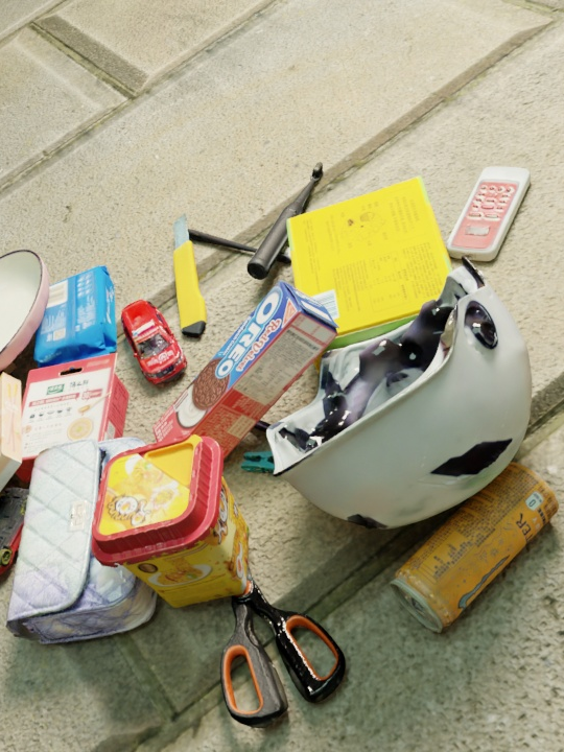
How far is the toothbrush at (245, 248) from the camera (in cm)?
116.0
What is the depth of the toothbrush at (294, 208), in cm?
113.2
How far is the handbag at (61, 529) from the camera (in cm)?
91.1
